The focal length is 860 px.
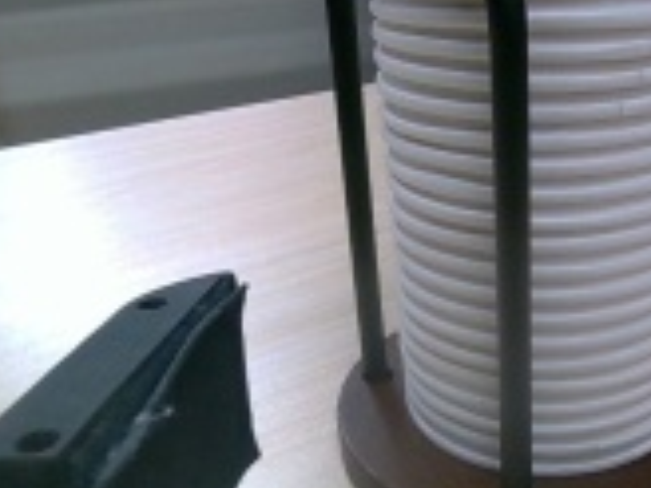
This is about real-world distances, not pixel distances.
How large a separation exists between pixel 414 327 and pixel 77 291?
16.3 centimetres

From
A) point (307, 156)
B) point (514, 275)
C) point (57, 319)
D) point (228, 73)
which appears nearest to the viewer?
point (514, 275)

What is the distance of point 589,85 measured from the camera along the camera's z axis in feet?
0.499

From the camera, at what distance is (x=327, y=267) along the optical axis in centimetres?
32.6

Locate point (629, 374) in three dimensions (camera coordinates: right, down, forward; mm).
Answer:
(65, 28, 177)

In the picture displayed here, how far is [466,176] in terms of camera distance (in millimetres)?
167

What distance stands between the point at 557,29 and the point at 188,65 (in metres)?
1.591

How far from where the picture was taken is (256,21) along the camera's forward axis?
1.724 metres

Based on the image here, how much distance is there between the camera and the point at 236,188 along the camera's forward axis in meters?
0.413

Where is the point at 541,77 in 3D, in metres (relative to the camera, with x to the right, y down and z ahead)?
(0.039, -0.030, 0.153)

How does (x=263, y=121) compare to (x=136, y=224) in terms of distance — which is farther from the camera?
(x=263, y=121)

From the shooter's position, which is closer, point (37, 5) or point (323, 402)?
point (323, 402)

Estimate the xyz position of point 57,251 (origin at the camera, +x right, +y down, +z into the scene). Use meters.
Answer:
(-0.100, 0.003, 0.357)

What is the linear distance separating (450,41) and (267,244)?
201 mm

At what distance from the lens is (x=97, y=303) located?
313 mm

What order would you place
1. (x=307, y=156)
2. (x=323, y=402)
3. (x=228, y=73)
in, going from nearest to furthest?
(x=323, y=402) → (x=307, y=156) → (x=228, y=73)

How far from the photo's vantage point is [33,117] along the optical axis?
1576 millimetres

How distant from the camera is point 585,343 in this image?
0.564 feet

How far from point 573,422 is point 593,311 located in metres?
0.027

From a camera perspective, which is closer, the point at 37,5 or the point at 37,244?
the point at 37,244

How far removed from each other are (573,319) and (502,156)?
0.043m

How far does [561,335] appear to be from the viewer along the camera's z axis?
0.563 feet
